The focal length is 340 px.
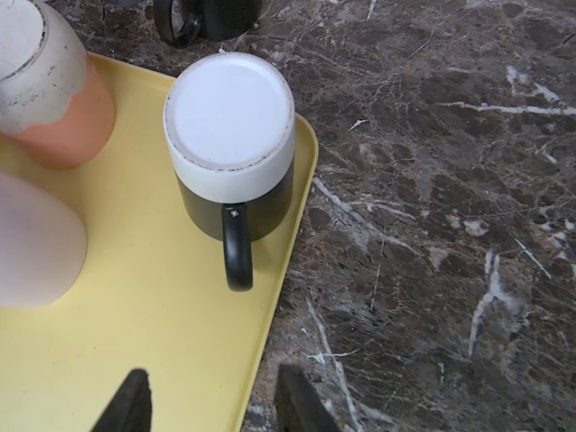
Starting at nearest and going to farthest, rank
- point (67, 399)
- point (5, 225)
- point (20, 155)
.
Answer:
point (5, 225) < point (67, 399) < point (20, 155)

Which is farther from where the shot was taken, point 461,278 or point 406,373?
point 461,278

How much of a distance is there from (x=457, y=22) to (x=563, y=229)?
0.18 meters

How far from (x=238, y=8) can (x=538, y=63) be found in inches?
10.11

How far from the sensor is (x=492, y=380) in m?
0.26

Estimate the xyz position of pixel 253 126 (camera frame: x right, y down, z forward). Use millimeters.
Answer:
(-18, -42, 167)

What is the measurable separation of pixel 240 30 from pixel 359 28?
109 millimetres

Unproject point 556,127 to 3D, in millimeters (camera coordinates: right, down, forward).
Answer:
(204, -67, 315)

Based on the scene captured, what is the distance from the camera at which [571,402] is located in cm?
26.1

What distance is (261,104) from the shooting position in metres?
0.17

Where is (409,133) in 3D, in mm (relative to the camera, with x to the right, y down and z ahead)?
(93, -64, 299)

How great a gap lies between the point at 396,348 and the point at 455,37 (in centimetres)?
25.5

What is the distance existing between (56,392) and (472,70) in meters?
0.40

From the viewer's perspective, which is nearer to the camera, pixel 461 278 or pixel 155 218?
pixel 155 218

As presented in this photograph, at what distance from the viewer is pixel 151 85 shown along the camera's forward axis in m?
0.28

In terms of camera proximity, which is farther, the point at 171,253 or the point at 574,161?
the point at 574,161

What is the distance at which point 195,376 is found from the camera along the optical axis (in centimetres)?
22.8

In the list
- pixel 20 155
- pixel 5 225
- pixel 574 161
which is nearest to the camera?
pixel 5 225

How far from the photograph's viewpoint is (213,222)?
0.22 meters

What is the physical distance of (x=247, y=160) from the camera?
0.16 meters

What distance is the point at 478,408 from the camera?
252 millimetres

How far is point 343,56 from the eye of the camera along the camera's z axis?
0.31 meters

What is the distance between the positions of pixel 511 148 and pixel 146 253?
29.3 centimetres
